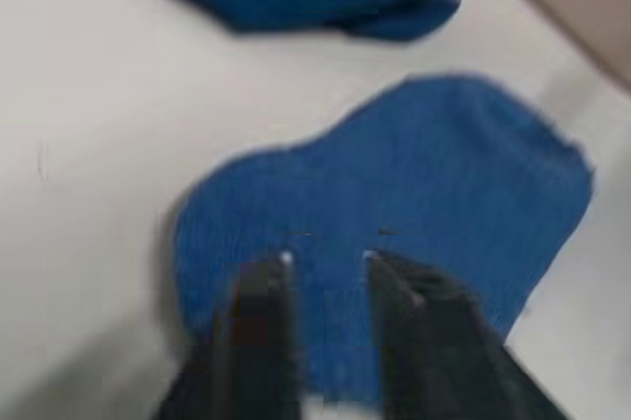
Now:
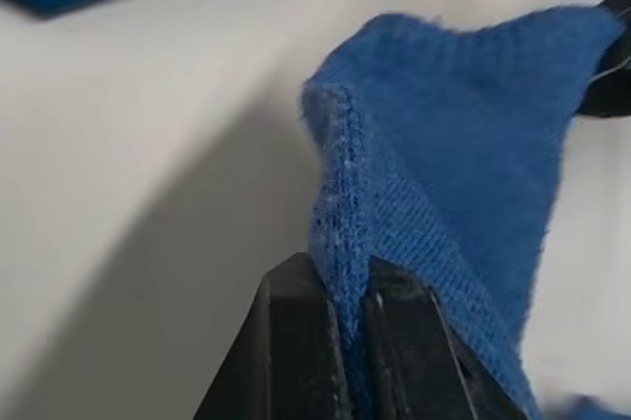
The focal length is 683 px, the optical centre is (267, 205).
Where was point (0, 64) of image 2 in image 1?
[195, 57]
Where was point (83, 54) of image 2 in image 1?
[261, 66]
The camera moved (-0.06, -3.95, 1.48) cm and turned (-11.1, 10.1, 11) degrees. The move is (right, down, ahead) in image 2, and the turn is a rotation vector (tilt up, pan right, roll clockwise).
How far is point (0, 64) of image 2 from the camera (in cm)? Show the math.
Same point in image 1: (195, 57)
Lens distortion: small
With the camera's turn undone = (195, 57) rotated by (11.1, -10.1, -11) degrees = (17, -67)
Shift in y = -67 - 64 = -131 px
Pixels from centre = -67 - 205 = -272 px
Depth = (focal length · move down - pixels from centre · move ahead) / shift = (683 · (-3.95) - (-272) · 1.48) / (-131) = (-2697.85 - (-402.56)) / (-131) = -2295.29 / (-131) = 17.5 cm
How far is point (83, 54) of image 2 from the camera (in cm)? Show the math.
Same point in image 1: (261, 66)
Lens distortion: small
With the camera's turn undone = (261, 66) rotated by (11.1, -10.1, -11) degrees = (93, -67)
Shift in y = -67 - 54 = -121 px
Pixels from centre = -67 - 205 = -272 px
Depth = (focal length · move down - pixels from centre · move ahead) / shift = (683 · (-3.95) - (-272) · 1.48) / (-121) = (-2697.85 - (-402.56)) / (-121) = -2295.29 / (-121) = 19.0 cm
